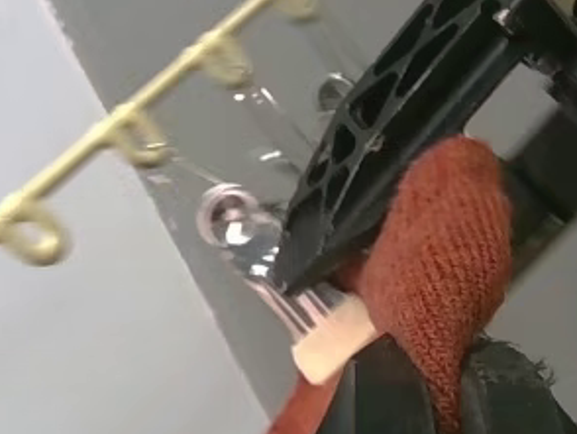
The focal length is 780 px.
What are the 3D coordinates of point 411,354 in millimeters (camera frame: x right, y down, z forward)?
(13, 15, 82)

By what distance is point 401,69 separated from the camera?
138mm

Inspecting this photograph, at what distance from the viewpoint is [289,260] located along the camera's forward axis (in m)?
0.148

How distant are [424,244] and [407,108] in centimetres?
4.7

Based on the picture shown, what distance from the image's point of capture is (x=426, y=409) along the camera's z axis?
73mm

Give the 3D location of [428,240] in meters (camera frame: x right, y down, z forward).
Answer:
(0.017, 0.003, 0.093)

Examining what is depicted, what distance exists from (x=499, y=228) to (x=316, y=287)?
55 mm

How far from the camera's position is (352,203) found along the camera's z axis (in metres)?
0.132

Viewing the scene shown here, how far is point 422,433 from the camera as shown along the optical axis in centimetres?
6.9

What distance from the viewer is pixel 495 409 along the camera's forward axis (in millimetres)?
70

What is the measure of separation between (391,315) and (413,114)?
5.5 cm

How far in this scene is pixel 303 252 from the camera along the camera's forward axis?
0.143m

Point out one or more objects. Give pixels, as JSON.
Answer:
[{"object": "clip", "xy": [252, 242]}]

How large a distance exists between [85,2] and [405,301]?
870 mm

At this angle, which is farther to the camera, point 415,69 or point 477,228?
point 415,69

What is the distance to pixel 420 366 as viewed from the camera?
0.262 ft
